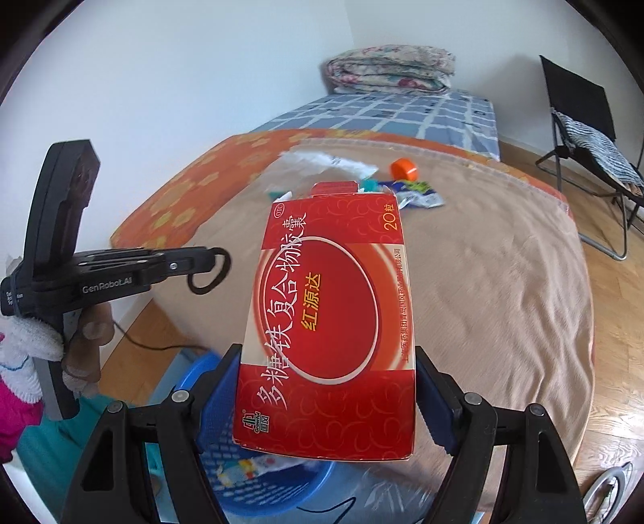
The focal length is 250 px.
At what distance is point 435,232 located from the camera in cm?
31.4

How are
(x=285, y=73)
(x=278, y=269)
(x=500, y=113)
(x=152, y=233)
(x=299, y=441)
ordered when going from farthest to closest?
(x=500, y=113) > (x=285, y=73) > (x=152, y=233) > (x=278, y=269) > (x=299, y=441)

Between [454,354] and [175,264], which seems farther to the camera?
[454,354]

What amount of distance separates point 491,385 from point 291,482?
385 millimetres

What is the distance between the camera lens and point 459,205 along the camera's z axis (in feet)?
1.110

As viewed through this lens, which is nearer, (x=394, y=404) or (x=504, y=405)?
(x=394, y=404)

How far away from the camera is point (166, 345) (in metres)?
0.670

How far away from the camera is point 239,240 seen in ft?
1.226

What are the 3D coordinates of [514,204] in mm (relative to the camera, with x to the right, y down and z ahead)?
(333, -130, 322)

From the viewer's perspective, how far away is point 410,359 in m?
0.091

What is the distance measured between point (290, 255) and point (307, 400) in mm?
66

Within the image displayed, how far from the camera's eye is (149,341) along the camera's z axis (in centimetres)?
69.0

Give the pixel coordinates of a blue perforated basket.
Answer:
[226, 455]

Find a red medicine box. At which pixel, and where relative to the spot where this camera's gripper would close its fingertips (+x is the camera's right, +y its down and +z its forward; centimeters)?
(328, 318), offset (0.1, -2.0, -2.7)

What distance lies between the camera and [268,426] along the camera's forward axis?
8.6 cm

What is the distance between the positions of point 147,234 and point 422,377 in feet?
2.180

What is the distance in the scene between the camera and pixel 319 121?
32.02 inches

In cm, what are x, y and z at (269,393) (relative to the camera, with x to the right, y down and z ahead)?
(-2.2, 4.6, 9.2)

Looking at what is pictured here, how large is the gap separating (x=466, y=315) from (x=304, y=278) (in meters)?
0.211
